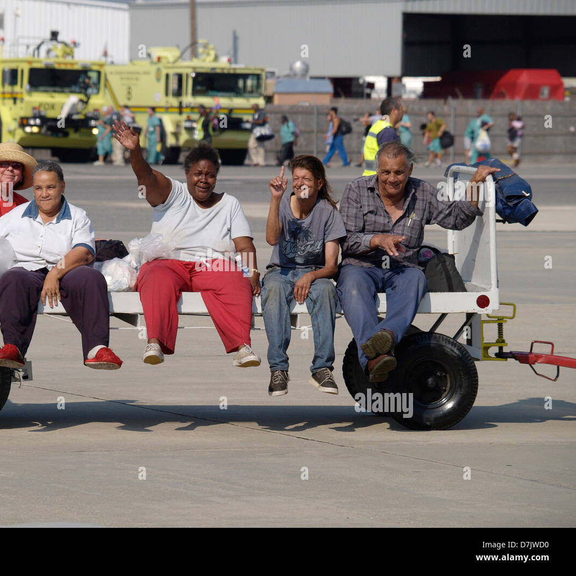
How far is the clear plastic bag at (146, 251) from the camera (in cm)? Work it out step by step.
Edges: (125, 259), (170, 243)
Actual size ≈ 26.4 cm
Size in pixels = sqrt((170 - 125)^2 + (259 - 243)^2) = 48 px
Focal length ≈ 1230 px
Distance = focal length * actual size / size in pixels = 1230 * 26.4 / 48 = 676.5 cm
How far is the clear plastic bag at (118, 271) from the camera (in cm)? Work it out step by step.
Edges: (94, 267), (134, 267)
Actual size ≈ 21.5 cm
Size in pixels = 134 - 94 = 40 px
Distance = focal length * actual size / size in pixels = 1230 * 21.5 / 40 = 661.1 cm
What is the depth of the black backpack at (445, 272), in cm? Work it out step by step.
Edges: (422, 246), (466, 291)
Actual size ≈ 34.8 cm
Size in pixels = sqrt((466 - 422)^2 + (291 - 246)^2) = 63 px
Distance = focal length * actual size / size in pixels = 1230 * 34.8 / 63 = 679.4 cm
